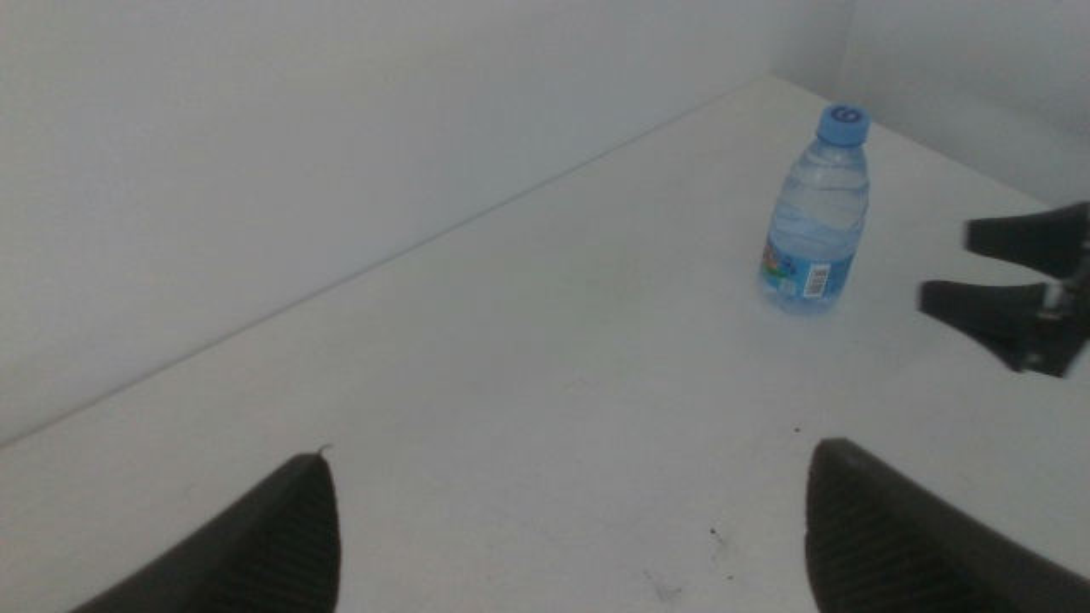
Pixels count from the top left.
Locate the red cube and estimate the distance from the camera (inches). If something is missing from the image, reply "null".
null
Grasp planning: width of the bottle? If something is missing from the image, reply "null".
2.4 inches
